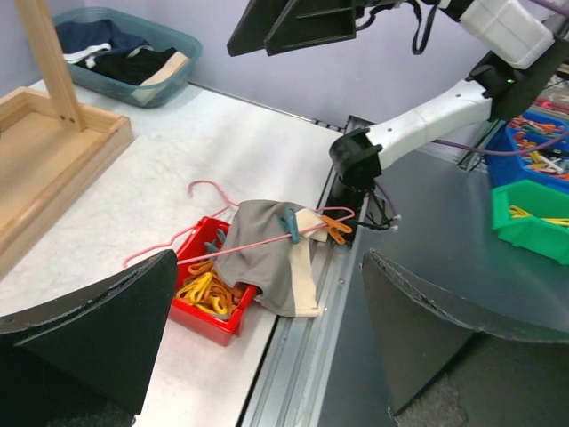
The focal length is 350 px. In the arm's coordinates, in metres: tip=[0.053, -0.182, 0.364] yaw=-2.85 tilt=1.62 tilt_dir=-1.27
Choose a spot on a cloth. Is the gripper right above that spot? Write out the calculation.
Cloth: pixel (277, 267)
Where the gripper would land: below the picture
Error right in the picture ≈ 0.039 m
Error up in the picture ≈ 0.174 m
Picture right, in the arm's axes = (cos(yaw), sin(yaw)) = (cos(-2.85), sin(-2.85)) = (-0.958, -0.287)
Picture up, in the arm's axes = (-sin(yaw), cos(yaw)) = (0.287, -0.958)
Move = error right * picture right + error up * picture up = 0.039 * (-0.958, -0.287) + 0.174 * (0.287, -0.958) = (0.013, -0.178) m
New position = tip + move = (0.053, -0.182) + (0.013, -0.178) = (0.066, -0.360) m
Distance to move = sqrt(0.013^2 + (-0.178)^2) = 0.178 m
Lined up (within 0.02 m)? 0.178 >= 0.02, so no
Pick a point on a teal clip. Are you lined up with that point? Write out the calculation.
Teal clip: pixel (287, 221)
Where the gripper would land: below the picture
Error right in the picture ≈ 0.056 m
Error up in the picture ≈ 0.281 m
Picture right, in the arm's axes = (cos(yaw), sin(yaw)) = (cos(-2.85), sin(-2.85)) = (-0.958, -0.287)
Picture up, in the arm's axes = (-sin(yaw), cos(yaw)) = (0.287, -0.958)
Move = error right * picture right + error up * picture up = 0.056 * (-0.958, -0.287) + 0.281 * (0.287, -0.958) = (0.027, -0.285) m
New position = tip + move = (0.053, -0.182) + (0.027, -0.285) = (0.080, -0.467) m
Distance to move = sqrt(0.027^2 + (-0.285)^2) = 0.286 m
Lined up (within 0.02 m)? 0.286 >= 0.02, so no
